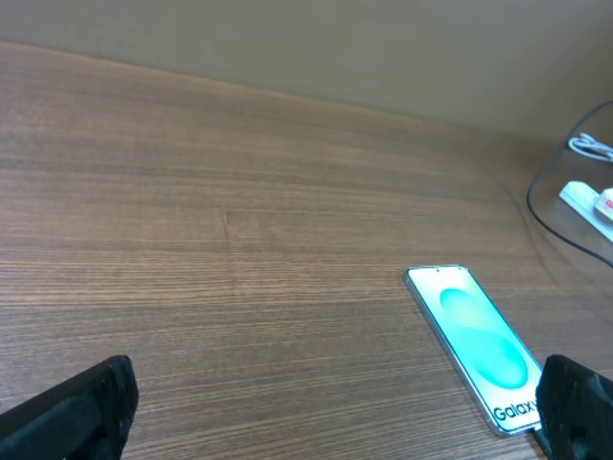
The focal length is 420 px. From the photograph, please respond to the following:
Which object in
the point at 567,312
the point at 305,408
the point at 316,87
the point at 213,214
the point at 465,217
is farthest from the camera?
the point at 316,87

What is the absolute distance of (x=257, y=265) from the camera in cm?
32.1

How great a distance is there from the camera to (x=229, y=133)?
46.6 centimetres

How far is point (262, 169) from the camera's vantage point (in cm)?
42.8

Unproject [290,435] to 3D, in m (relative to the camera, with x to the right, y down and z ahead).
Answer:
(-0.008, 0.113, 0.228)

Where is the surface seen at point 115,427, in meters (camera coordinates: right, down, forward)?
(-0.040, 0.041, 0.089)

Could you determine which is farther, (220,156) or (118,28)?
(118,28)

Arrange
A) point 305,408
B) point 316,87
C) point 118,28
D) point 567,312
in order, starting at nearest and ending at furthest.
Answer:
point 305,408, point 567,312, point 118,28, point 316,87

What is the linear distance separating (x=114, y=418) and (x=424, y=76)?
65.5 centimetres

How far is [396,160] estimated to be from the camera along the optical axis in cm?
52.9

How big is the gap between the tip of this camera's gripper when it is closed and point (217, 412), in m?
0.158

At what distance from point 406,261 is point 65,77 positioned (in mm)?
408

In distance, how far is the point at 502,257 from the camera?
423 mm

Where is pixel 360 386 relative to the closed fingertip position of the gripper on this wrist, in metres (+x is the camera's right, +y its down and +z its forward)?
(0.028, 0.066, 0.167)

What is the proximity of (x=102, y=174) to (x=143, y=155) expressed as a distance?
4.7cm

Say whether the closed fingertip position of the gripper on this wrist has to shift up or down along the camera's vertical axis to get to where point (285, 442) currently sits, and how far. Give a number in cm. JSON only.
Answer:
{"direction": "down", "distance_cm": 8.1}

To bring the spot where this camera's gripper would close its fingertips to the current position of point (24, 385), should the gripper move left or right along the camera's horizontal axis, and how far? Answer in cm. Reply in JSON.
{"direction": "left", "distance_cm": 14.7}

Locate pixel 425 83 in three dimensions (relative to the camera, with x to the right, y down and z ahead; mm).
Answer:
(191, -234, 646)

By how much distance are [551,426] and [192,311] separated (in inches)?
8.95

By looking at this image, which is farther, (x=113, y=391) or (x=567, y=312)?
(x=567, y=312)

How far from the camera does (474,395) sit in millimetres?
275

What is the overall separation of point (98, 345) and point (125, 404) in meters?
0.169

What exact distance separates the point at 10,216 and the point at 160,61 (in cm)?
32.1

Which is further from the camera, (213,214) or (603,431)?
(213,214)

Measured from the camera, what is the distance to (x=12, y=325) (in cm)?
23.8

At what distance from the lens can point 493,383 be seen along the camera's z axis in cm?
28.1

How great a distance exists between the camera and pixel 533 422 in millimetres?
264
